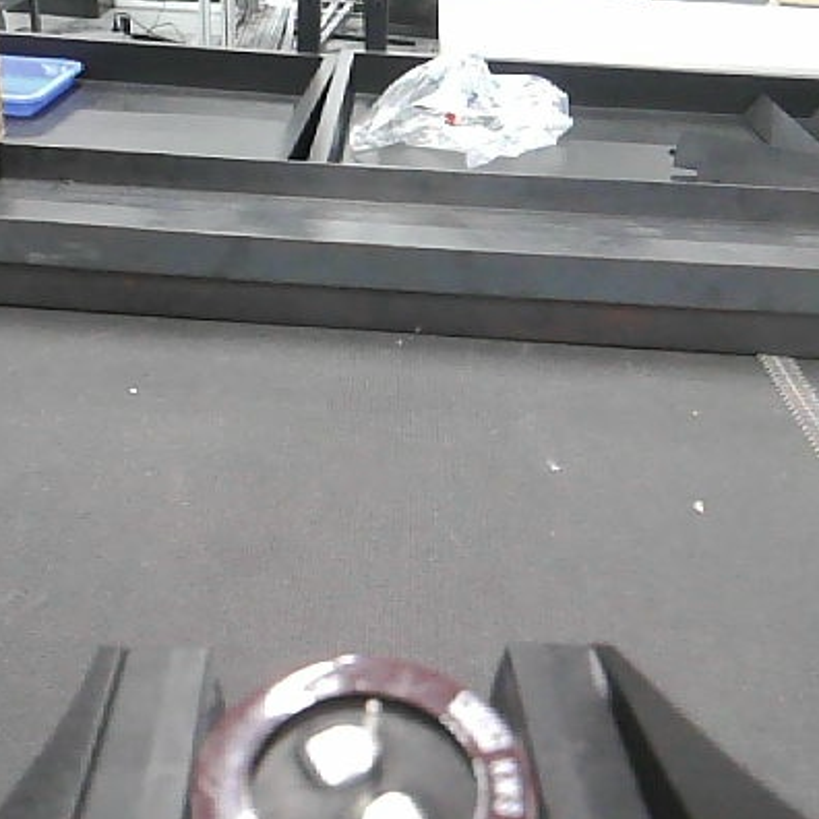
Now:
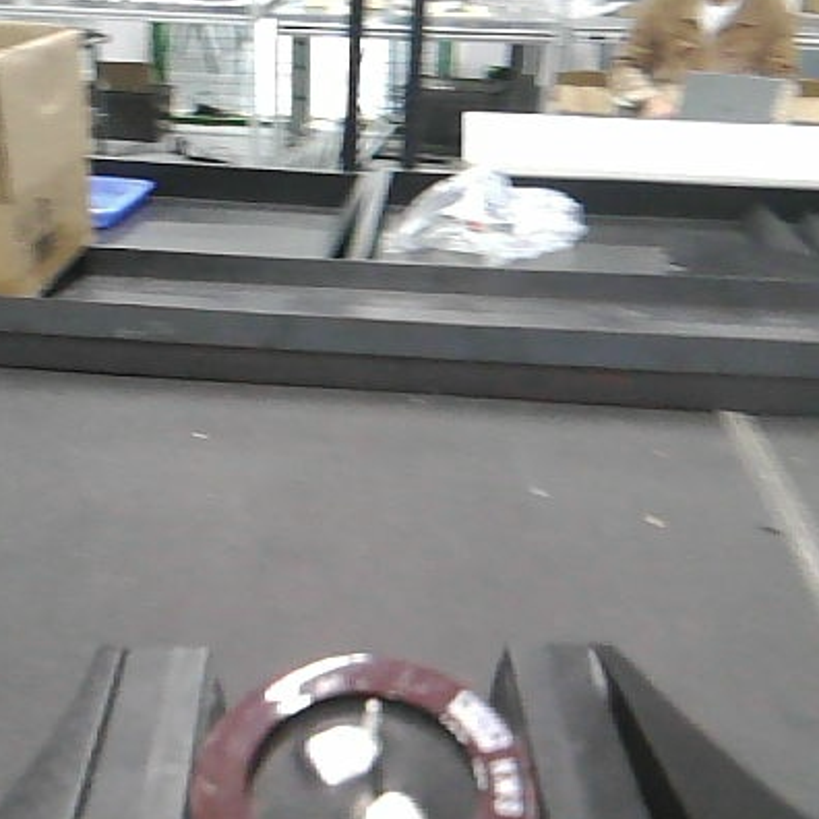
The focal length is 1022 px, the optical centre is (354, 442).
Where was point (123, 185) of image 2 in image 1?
[47, 66]
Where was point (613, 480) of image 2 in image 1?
[639, 448]
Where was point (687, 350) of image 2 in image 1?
[725, 283]
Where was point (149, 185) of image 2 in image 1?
[78, 66]
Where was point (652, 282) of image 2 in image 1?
[662, 191]
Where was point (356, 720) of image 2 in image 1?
moved
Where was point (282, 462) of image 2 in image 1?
[235, 425]
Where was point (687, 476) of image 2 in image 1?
[727, 441]
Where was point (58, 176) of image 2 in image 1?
out of view
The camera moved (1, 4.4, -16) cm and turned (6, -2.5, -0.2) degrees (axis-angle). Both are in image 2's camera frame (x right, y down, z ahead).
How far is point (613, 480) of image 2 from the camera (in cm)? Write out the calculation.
Match in image 1: (639, 448)
Lens distortion: small
Without the rotation = (639, 448) rotated by (-6, 2.5, 0.2) degrees = (689, 557)
Disparity in y = 557 - 480 = 77 px
Pixels from centre = 557 - 442 = 115 px
Depth = (focal length * move down - pixels from centre * move ahead) / disparity = (1022 * 4.4 - 115 * (-16)) / 77 = (4496.8 - (-1840)) / 77 = 6336.8 / 77 = 82.3 cm
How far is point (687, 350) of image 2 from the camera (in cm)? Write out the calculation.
Match in image 1: (725, 283)
Lens distortion: small
Without the rotation = (725, 283) rotated by (-6, 2.5, 0.2) degrees = (772, 391)
Disparity in x = 772 - 687 = 85 px
Pixels from centre = 772 - 354 = 418 px
Depth = (focal length * move right - pixels from centre * move ahead) / disparity = (1022 * 1 - 418 * (-16)) / 85 = (1022 - (-6688)) / 85 = 7710 / 85 = 90.7 cm
